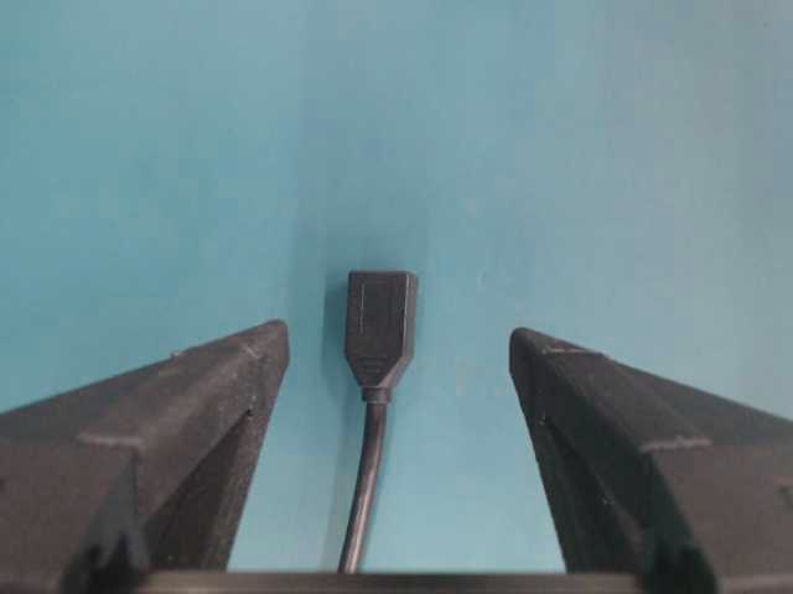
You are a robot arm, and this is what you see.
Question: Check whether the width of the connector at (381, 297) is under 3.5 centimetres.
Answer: Yep.

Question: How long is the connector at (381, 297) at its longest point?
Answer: It's about 3.5 centimetres long.

